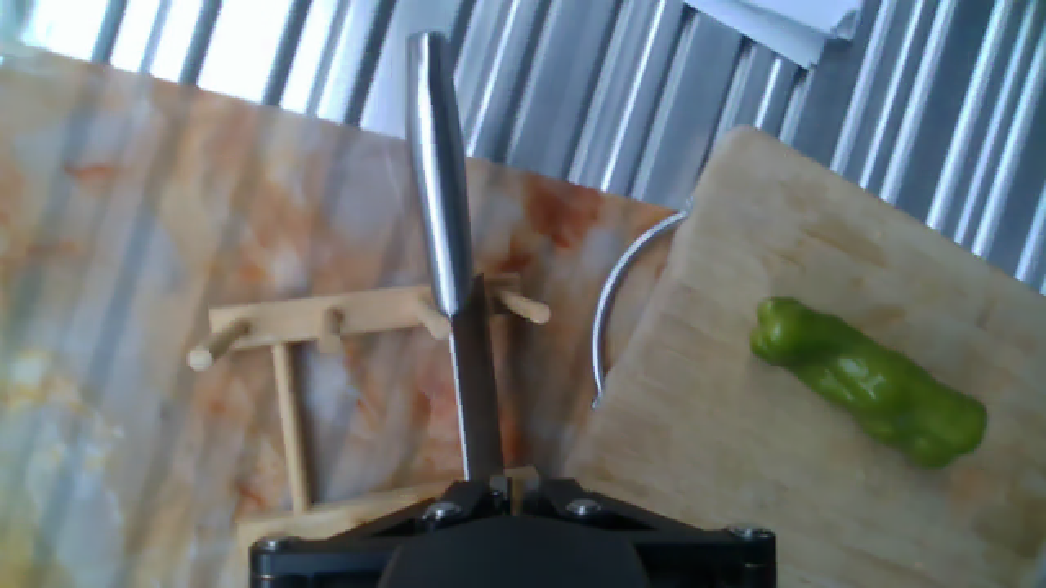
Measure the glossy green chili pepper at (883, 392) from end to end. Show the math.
Physical span ≈ 14.1 cm
Endpoints: (757, 315), (974, 448)
Apparent span = √((974 - 757)² + (448 - 315)²) = 255 px
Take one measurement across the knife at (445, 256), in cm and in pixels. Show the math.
Physical span ≈ 1.9 cm
Endpoints: (428, 259), (472, 253)
Apparent span = √((472 - 428)² + (259 - 253)²) = 44 px
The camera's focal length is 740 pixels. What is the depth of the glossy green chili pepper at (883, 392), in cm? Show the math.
Depth = focal length · physical span / apparent span = 740 · 14.1 / 255 = 40.9 cm
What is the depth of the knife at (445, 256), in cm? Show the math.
Depth = focal length · physical span / apparent span = 740 · 1.9 / 44 = 32.0 cm
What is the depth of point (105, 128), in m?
0.357
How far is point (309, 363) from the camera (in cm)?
38.7
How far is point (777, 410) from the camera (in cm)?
43.5
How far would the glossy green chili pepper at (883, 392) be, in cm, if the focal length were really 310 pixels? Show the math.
Depth = focal length · physical span / apparent span = 310 · 14.1 / 255 = 17.1 cm
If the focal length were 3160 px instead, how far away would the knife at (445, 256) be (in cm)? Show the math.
Depth = focal length · physical span / apparent span = 3160 · 1.9 / 44 = 136.5 cm
